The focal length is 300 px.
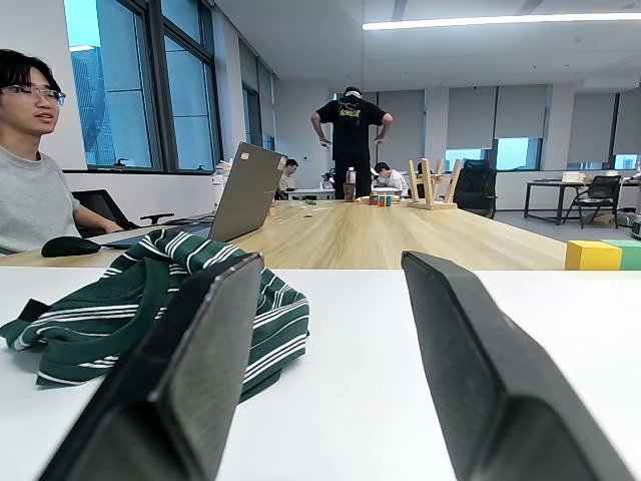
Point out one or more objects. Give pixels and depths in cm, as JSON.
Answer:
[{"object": "T-shirt", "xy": [119, 306], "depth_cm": 26.5}]

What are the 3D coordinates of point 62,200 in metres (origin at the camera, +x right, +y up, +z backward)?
(-0.825, 0.175, -0.964)

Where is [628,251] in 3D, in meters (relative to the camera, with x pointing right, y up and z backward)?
(0.431, 0.007, -0.422)

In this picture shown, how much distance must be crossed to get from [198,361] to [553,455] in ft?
0.215

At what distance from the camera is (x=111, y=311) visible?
0.858ft

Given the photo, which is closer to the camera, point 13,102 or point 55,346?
point 55,346

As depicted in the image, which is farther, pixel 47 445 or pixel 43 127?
pixel 43 127

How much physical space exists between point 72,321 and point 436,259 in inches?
11.63

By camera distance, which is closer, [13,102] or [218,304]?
[218,304]

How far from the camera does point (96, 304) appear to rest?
26.4 cm

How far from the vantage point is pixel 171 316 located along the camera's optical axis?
65 mm

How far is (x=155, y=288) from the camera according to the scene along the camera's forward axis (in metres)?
0.267

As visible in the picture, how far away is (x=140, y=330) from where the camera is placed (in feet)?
0.811

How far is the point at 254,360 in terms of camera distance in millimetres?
218

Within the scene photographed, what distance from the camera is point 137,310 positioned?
0.257m

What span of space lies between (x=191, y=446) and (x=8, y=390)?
9.96 inches

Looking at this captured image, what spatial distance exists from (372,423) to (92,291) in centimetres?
26.0

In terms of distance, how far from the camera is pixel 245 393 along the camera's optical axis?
0.663 feet
